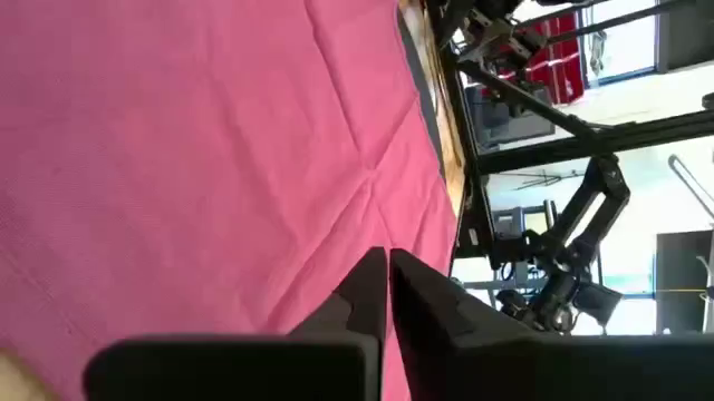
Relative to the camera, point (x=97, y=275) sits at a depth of 10.8 cm.
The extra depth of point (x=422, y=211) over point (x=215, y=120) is 24.2 cm.
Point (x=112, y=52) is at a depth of 12.3 cm.
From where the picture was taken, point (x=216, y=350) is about 3.4 cm away.
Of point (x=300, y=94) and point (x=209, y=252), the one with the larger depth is point (x=300, y=94).
